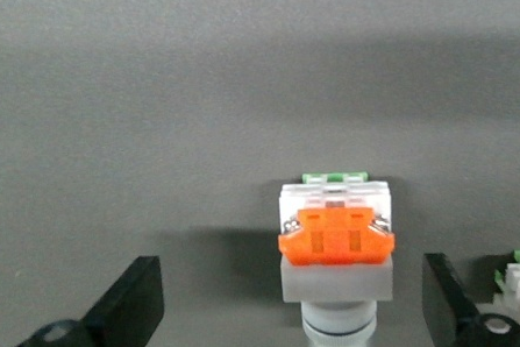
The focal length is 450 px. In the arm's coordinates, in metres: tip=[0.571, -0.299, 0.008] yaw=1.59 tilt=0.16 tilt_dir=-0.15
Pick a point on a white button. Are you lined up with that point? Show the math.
White button: at (335, 263)
Spot straight below the gripper: (293, 285)
Gap right in the picture ≈ 0.015 m
Gap up in the picture ≈ 0.018 m
Picture right, in the arm's axes = (cos(yaw), sin(yaw)) = (cos(1.59), sin(1.59)) = (-0.019, 1.000)
Picture up, in the arm's axes = (-sin(yaw), cos(yaw)) = (-1.000, -0.019)
Move = gap right × picture right + gap up × picture up = 0.015 × (-0.019, 1.000) + 0.018 × (-1.000, -0.019) = (-0.018, 0.015) m
Goal = tip + move = (0.571, -0.299) + (-0.018, 0.015) = (0.553, -0.284) m
Length of the move = √((-0.018)² + 0.015²) = 0.023 m
Lined up (within 0.02 m)? 0.023 ≥ 0.02, so no
